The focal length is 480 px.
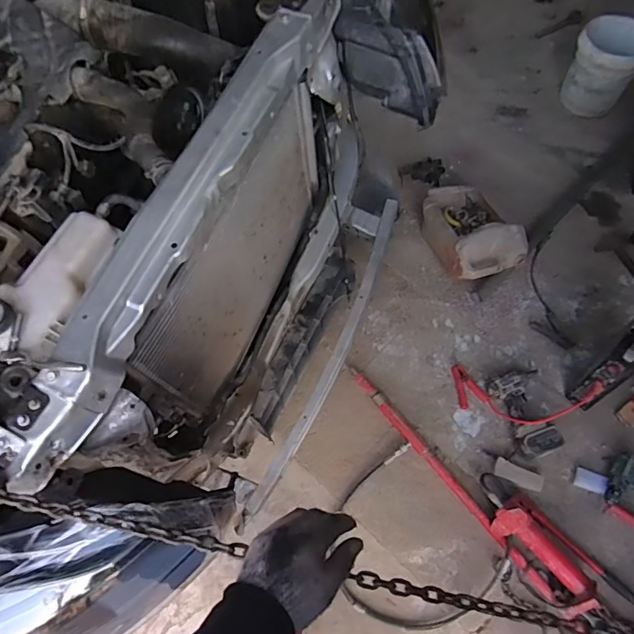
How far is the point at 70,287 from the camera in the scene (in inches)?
26.29

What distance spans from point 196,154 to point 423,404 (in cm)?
101.4

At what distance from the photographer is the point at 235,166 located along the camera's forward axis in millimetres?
742

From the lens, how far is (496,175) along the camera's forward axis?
190.0cm

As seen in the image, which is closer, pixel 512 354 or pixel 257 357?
pixel 257 357

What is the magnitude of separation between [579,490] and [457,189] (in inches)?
41.94

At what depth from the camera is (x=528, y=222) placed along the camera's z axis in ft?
5.886

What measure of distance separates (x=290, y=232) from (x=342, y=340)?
30.5 cm

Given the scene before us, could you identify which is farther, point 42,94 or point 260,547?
point 42,94

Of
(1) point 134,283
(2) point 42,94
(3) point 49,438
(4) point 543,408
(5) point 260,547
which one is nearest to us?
(5) point 260,547

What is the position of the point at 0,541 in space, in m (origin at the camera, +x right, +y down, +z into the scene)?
(-0.381, 0.272, 0.559)

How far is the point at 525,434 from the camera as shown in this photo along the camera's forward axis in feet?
4.346

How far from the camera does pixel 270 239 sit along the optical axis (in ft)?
3.313

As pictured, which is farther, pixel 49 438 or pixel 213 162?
pixel 213 162

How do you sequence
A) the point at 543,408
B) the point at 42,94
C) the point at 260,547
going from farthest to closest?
1. the point at 543,408
2. the point at 42,94
3. the point at 260,547

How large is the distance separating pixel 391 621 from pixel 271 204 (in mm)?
1086

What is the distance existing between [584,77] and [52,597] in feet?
7.880

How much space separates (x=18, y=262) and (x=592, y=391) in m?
1.381

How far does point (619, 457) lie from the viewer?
50.24 inches

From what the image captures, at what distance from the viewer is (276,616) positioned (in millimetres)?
441

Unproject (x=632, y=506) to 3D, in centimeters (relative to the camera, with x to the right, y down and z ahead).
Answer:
(85.6, 51.6, 123.6)

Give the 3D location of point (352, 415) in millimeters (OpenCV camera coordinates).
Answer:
(108, 303, 1427)

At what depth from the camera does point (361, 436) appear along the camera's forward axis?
1398 millimetres
